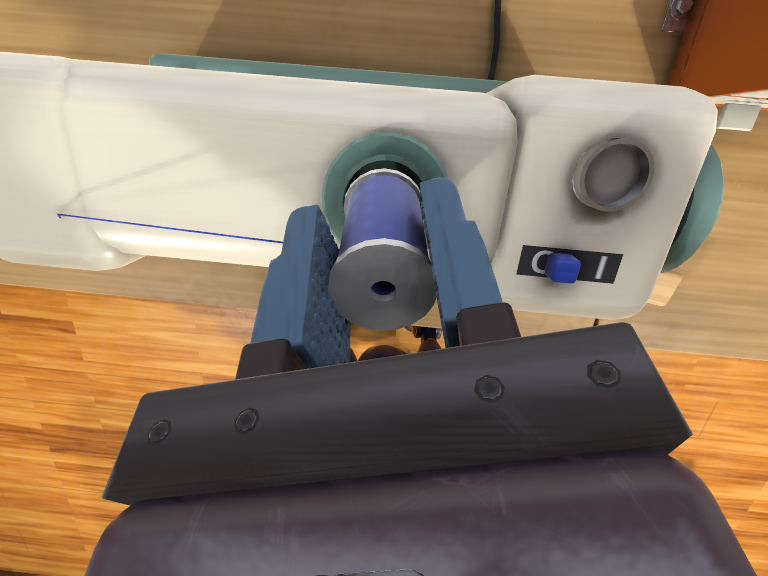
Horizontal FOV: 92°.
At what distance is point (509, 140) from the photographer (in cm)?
16.6

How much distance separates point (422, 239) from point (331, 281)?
3.3cm

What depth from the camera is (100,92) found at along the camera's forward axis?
0.17 meters

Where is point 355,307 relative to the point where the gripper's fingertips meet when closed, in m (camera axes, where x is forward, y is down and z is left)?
(-0.015, 0.024, 0.008)

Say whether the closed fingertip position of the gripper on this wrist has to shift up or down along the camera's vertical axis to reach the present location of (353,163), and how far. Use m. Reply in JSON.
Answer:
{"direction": "up", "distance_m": 0.037}

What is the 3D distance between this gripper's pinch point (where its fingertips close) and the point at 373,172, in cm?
3.0

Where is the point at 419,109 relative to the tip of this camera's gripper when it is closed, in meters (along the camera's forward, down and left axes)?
(0.031, -0.059, -0.016)

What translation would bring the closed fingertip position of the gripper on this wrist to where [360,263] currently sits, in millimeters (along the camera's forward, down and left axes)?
(-25, 11, 6)

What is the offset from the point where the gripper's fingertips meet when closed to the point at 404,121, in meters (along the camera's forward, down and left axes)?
(0.032, -0.054, -0.010)

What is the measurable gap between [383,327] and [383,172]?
0.202ft

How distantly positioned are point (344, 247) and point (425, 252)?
0.03m

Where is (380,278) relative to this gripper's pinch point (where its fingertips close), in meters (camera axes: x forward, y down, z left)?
(-0.021, 0.015, 0.000)

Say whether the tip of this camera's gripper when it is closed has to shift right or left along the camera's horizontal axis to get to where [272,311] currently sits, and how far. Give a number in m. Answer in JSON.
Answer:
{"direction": "left", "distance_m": 0.026}

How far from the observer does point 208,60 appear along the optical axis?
33.8 cm

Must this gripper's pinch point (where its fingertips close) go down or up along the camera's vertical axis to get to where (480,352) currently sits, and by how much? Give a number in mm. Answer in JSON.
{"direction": "down", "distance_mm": 29}

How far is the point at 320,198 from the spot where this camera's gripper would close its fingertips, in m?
0.06

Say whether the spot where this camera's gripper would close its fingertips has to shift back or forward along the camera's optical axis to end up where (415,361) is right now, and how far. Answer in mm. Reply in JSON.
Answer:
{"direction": "back", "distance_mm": 63}

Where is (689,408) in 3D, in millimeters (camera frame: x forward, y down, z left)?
(1513, 489, -1240)

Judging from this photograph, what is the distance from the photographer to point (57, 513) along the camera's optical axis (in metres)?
2.03

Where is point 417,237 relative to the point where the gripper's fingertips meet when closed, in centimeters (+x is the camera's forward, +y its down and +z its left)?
(-1.4, 0.2, -1.1)
